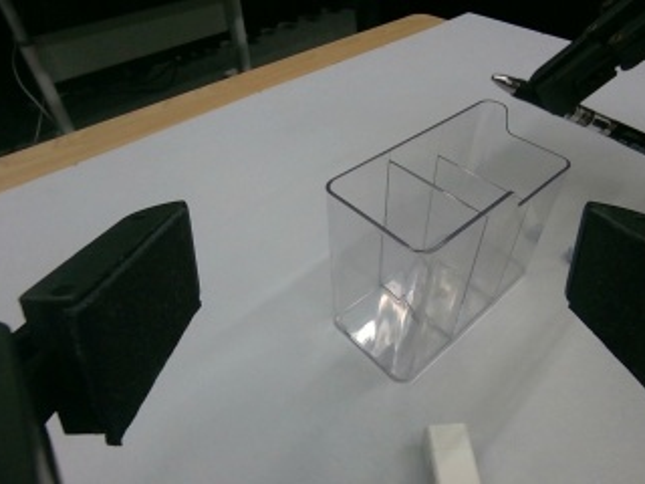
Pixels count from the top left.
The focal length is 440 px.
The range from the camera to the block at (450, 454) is 19 cm.
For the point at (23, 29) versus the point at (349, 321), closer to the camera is the point at (349, 321).
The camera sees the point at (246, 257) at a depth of 31 cm.
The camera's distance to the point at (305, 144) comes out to 41 cm.
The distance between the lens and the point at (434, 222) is 22 cm.
